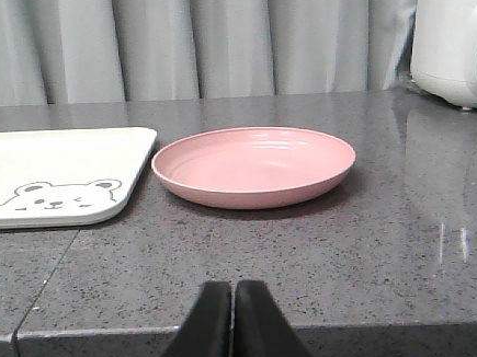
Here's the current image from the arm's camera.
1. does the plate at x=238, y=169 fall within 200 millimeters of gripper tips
No.
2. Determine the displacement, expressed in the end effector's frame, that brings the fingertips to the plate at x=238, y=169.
8 millimeters right / 113 millimeters down / 429 millimeters forward.
